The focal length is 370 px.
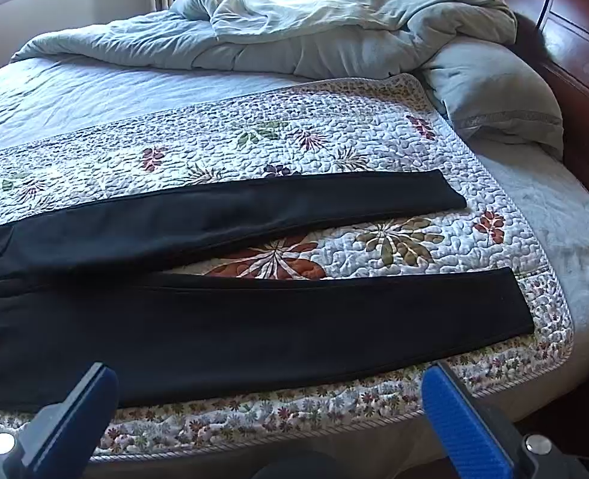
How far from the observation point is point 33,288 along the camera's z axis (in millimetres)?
449

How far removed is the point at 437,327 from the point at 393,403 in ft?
0.386

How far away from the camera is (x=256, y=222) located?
22.06 inches

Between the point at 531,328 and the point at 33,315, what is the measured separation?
2.365 ft

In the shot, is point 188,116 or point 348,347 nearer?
point 348,347

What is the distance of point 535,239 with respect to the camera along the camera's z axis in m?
0.568

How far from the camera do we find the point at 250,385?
0.391m

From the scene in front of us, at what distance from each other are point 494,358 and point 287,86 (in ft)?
2.593

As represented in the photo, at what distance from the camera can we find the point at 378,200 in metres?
0.612

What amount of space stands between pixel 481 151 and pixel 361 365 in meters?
0.602

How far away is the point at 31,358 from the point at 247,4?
120.3cm

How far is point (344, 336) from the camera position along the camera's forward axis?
44.1 centimetres

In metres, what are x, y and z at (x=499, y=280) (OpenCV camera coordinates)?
(0.317, 0.058, 0.504)

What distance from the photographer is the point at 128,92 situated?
38.30 inches

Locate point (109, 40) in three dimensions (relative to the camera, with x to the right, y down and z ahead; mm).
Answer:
(-671, -759, 1104)

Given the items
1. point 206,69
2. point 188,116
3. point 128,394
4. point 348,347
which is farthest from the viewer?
point 206,69

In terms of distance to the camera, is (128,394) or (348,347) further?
(348,347)

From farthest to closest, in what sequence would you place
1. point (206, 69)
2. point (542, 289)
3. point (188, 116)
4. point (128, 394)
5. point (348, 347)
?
point (206, 69), point (188, 116), point (542, 289), point (348, 347), point (128, 394)

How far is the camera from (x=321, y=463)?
34.8cm

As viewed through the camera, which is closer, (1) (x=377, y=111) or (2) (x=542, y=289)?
(2) (x=542, y=289)

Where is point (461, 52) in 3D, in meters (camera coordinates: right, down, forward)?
(0.434, -0.484, 0.793)

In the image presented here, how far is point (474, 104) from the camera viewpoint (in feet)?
2.399

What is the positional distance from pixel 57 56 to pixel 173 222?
1.300 metres
